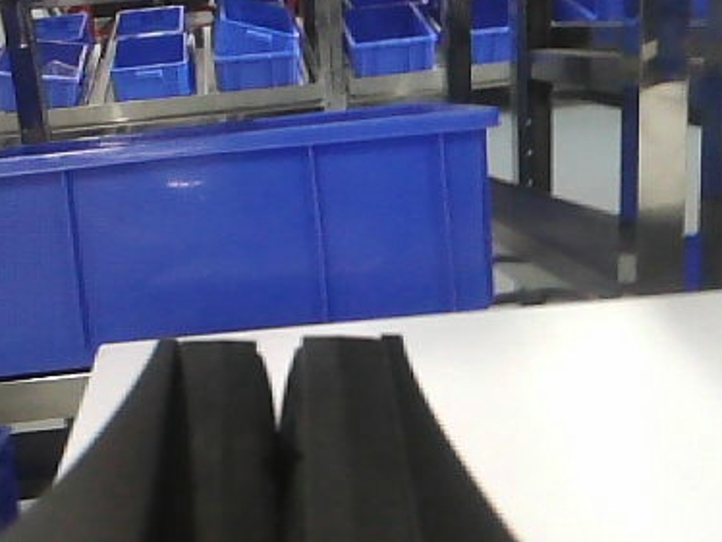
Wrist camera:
<question>For this photo, is the long blue crate seen at (205, 234) or point (83, 425) closer to the camera?</question>
<answer>Point (83, 425) is closest.</answer>
<question>the depth at point (302, 494)? Give it in inches.</question>
<answer>Point (302, 494) sits about 3.5 in away.</answer>
<question>How far from the long blue crate seen at (205, 234) is point (83, 425)? Give it in inches.</question>
<answer>Somewhere around 8.4 in.</answer>
<question>In three-dimensional space, how far apart are point (309, 296) and point (506, 433)? Give it in inches.</question>
<answer>I'd say 9.4 in.</answer>
<question>How far into the scene is point (263, 174), counting from the camera? Give it in inches.</question>
<answer>About 28.3 in.</answer>
<question>Can you measure point (450, 176) to point (263, 174)? Give it in inches.</question>
<answer>5.6 in or so.</answer>
